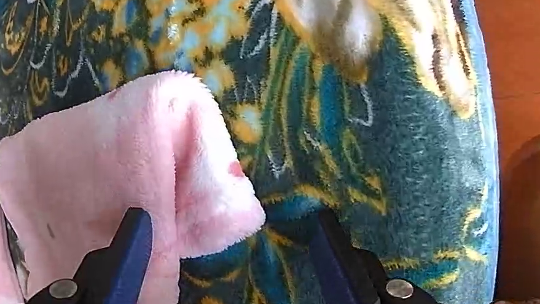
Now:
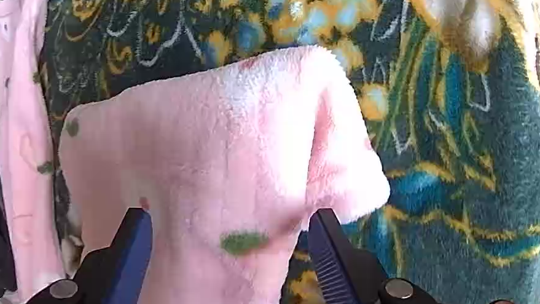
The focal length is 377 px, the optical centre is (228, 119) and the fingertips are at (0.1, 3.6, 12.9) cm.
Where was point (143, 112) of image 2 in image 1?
[39, 145]
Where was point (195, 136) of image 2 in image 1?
[73, 168]
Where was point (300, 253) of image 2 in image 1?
[197, 278]
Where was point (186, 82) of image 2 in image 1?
[70, 114]
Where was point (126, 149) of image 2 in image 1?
[33, 180]
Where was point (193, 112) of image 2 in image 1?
[70, 145]
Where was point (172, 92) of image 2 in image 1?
[58, 125]
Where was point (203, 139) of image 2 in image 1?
[79, 171]
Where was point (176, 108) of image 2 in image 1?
[59, 140]
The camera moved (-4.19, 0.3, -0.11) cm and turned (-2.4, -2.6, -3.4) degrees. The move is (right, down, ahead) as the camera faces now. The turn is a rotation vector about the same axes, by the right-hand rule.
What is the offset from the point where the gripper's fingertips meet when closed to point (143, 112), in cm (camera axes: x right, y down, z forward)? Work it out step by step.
Match in image 1: (39, 145)
Lens distortion: too large to triangulate
Estimated depth ≈ 15.9 cm
Right of the camera = (x − centre x) × depth ÷ focal length = (143 − 228) × 15.9 ÷ 377 = -3.6 cm
Down from the camera = (y − centre y) × depth ÷ focal length = (112 − 119) × 15.9 ÷ 377 = -0.3 cm
Offset = (right, down, depth) − fingertips = (-3.6, -0.3, 15.9) − (0.1, 3.6, 12.9) = (-3.7, -3.9, 3.0) cm
Would the fingertips close on that exact spot? no
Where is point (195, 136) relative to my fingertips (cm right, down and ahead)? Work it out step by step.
Match in image 1: (73, 168)
Lens distortion: too large to triangulate
Estimated depth ≈ 14.0 cm
Right of the camera = (x − centre x) × depth ÷ focal length = (195 − 228) × 14.0 ÷ 377 = -1.2 cm
Down from the camera = (y − centre y) × depth ÷ focal length = (136 − 119) × 14.0 ÷ 377 = 0.6 cm
Offset = (right, down, depth) − fingertips = (-1.2, 0.6, 14.0) − (0.1, 3.6, 12.9) = (-1.3, -3.0, 1.1) cm
Would the fingertips close on that exact spot? no
